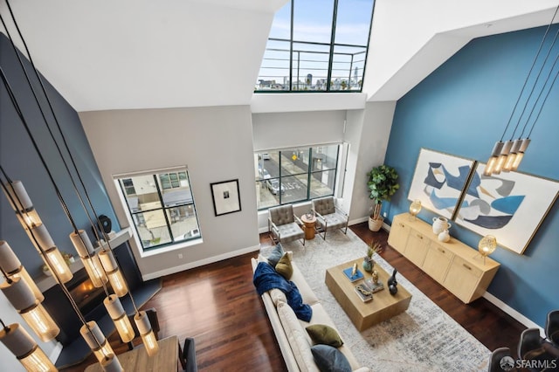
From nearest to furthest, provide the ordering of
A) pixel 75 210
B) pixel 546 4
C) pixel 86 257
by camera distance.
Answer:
pixel 86 257 → pixel 546 4 → pixel 75 210

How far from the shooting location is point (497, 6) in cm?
276

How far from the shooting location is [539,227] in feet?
11.1

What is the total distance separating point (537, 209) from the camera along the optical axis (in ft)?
11.0

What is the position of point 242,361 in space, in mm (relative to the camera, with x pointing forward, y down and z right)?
(3289, 2529, -536)

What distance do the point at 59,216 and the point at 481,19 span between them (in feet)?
20.2

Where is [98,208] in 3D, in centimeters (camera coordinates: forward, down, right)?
(366, 36, -291)

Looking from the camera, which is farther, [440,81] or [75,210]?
[440,81]

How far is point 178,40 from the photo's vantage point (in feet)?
8.60

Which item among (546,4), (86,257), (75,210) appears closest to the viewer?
(86,257)

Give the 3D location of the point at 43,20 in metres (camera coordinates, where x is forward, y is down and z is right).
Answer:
(2.18, -1.58, -2.26)

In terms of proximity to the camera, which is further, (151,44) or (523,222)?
(523,222)

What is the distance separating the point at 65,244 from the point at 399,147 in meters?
6.55

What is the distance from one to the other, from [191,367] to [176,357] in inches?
10.5

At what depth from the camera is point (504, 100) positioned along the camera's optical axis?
3590mm

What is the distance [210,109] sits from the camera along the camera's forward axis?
155 inches

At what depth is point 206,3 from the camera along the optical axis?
232cm

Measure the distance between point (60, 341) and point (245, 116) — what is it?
4.54m

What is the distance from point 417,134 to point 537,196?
88.3 inches

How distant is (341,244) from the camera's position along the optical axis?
5.61m

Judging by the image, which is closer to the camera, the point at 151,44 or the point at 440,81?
the point at 151,44

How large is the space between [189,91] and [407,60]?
365cm

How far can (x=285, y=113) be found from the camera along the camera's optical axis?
16.8ft
